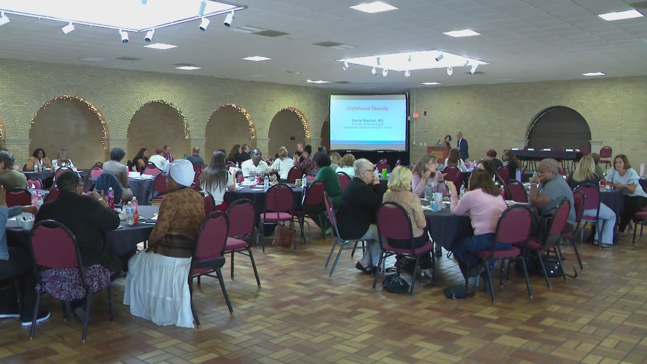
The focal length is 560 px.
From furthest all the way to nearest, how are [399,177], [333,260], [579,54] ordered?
[579,54] > [333,260] > [399,177]

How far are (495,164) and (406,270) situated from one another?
15.3 ft

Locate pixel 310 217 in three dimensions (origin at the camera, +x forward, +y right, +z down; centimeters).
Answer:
(828, -19, 52)

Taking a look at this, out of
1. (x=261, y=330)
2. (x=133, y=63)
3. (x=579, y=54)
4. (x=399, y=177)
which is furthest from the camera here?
(x=133, y=63)

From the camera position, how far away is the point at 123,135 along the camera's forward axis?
14.9m

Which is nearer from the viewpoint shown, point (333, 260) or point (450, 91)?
point (333, 260)

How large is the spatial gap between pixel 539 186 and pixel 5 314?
18.1ft

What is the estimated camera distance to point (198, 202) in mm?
4645

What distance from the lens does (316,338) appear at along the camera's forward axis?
4.40m

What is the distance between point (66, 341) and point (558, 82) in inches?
665

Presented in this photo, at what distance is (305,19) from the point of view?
7701mm

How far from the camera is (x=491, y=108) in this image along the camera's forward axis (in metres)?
19.1

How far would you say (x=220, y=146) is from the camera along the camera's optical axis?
20.1 metres

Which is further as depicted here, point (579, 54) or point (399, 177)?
point (579, 54)

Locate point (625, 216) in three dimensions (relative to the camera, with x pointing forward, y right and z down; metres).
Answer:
(8.48, 4.59, 0.52)

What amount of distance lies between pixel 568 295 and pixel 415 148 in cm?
1580

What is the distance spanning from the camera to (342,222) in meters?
6.06

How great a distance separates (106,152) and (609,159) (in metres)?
14.6

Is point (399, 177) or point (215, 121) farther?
point (215, 121)

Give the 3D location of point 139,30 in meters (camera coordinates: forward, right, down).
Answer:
(8.78, -2.88, -2.38)

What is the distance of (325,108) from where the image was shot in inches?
822

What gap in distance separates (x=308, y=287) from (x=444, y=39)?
18.0 feet

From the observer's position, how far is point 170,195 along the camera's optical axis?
456 centimetres
